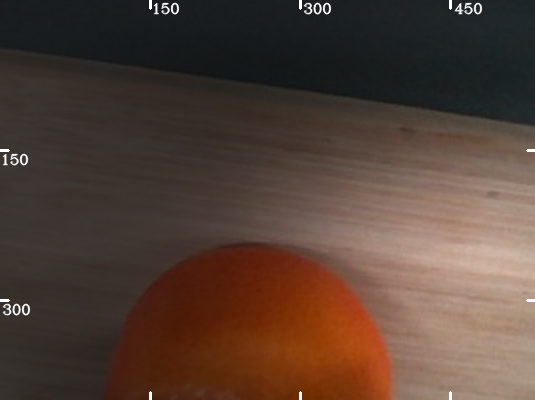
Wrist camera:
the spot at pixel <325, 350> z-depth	16.4 centimeters
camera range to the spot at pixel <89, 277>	20.7 centimeters
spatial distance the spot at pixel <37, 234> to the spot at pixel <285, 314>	7.4 centimeters
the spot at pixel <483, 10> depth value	18.6 centimeters
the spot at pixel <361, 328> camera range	17.9 centimeters
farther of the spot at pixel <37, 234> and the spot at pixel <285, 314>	the spot at pixel <37, 234>
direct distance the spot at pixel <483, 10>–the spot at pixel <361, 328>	8.2 centimeters
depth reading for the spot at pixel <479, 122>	19.2 centimeters
